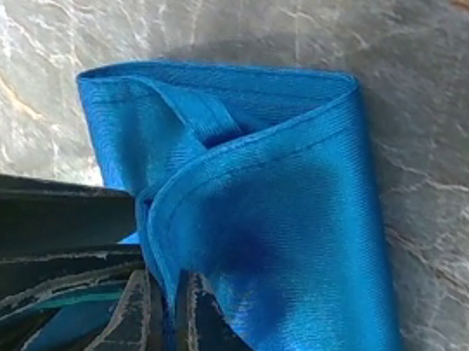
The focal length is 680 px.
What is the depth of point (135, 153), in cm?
16.8
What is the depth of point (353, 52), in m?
0.133
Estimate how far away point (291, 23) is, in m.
0.143
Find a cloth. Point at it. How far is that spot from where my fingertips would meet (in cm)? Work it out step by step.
Where the fingertips would meet: pixel (173, 286), depth ≈ 14.9 cm
Cloth: pixel (244, 163), depth ≈ 13.6 cm
Forward = object depth - fingertip depth = 13.6 - 14.9 = -1.3 cm
Right of the fingertips ≈ 1.4 cm
Down from the fingertips ≈ -2.6 cm
Total distance = √(forward² + right² + down²) = √((-1.3)² + 1.4² + (-2.6)²) = 3.2 cm
